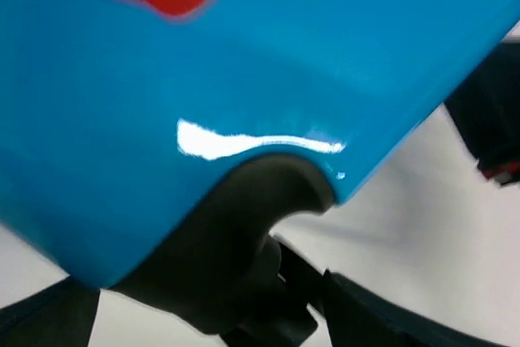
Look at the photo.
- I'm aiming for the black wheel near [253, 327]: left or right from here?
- right
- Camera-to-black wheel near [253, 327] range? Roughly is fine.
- about 15 cm
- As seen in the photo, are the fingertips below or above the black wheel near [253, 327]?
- above
